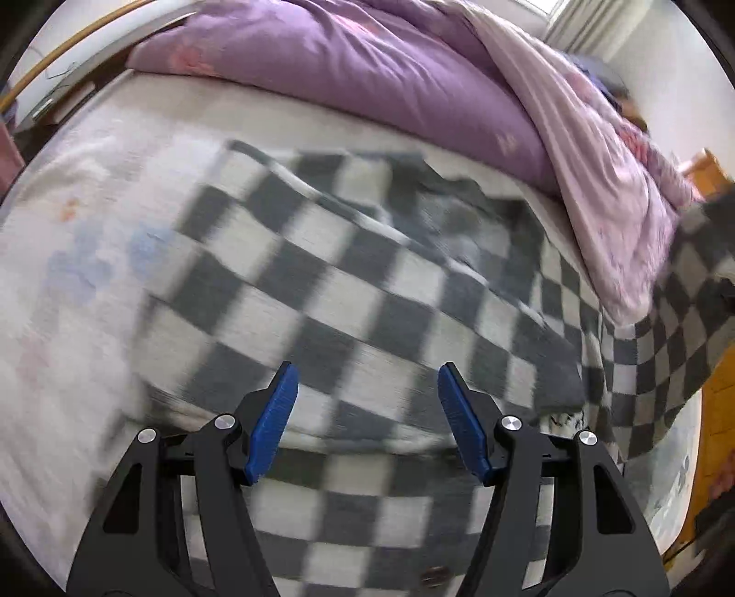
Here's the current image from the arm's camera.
Prompt: What distance separates the grey-and-white checkered sweater located at (348, 294) from the camera? I need it in cm. No need to be exact. Number only.
Response: 19

Prompt: Point (356, 405) is how far from the camera? I need it in cm. No need to be exact. Number only.
Response: 16

Prompt: closer one? point (193, 275) / point (248, 79)
Response: point (193, 275)

Prompt: Give the 3D distance separating the grey-and-white checkered sweater located at (348, 294) and point (356, 405). I need it in cm. No need to be exact. Number only.
Response: 7

Prompt: For this image, determine the depth of point (132, 292). I need it in cm. No need to be exact. Number only.
Response: 15

Prompt: What is the depth value of point (312, 339)? I need it in cm. No need to be exact. Number only.
Response: 17

